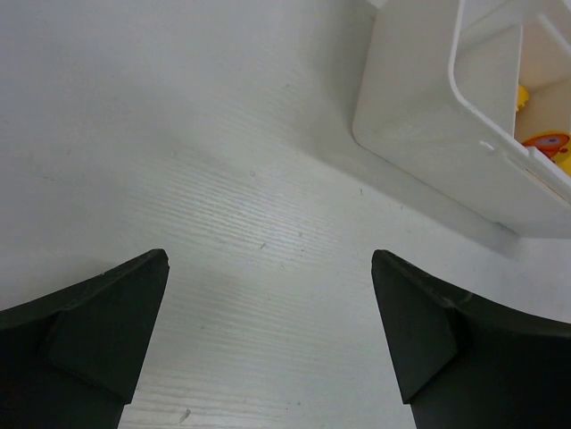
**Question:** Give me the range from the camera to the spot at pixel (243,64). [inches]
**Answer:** Somewhere near 8.7 inches.

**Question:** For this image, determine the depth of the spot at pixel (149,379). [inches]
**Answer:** Depth: 7.0 inches.

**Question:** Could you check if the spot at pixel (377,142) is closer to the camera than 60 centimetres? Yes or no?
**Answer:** Yes

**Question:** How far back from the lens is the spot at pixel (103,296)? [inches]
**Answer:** Looks like 3.8 inches.

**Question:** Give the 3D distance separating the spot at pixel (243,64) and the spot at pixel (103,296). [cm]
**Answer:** They're about 17.5 centimetres apart.

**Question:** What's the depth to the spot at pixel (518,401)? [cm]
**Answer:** Looks like 6.2 centimetres.

